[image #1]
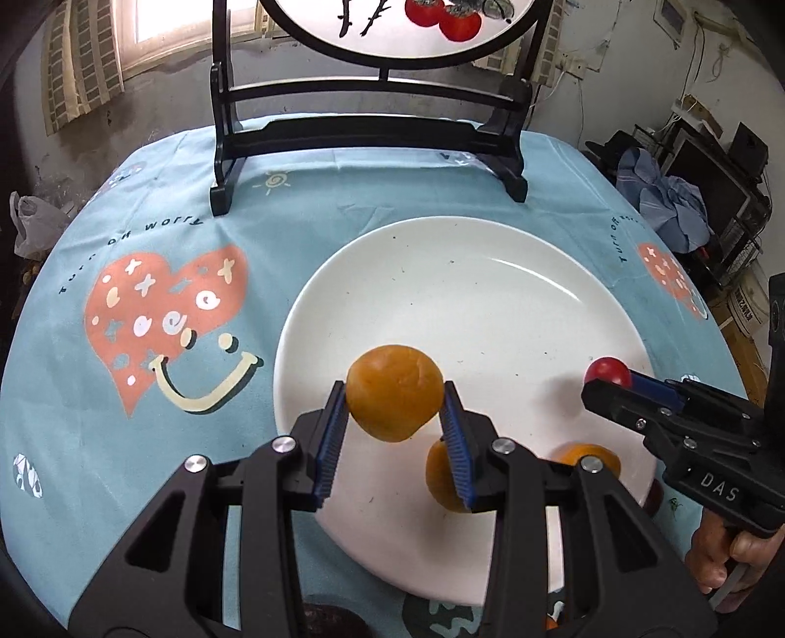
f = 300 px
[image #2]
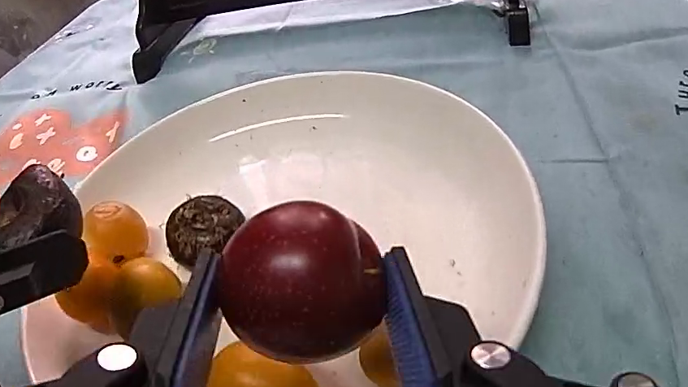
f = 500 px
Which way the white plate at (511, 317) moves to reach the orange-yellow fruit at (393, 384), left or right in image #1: left.
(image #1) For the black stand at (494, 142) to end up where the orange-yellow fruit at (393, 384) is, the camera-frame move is 5 inches to the left, 10 inches down and 9 inches back.
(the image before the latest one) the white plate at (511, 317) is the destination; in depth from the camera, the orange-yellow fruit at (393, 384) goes farther
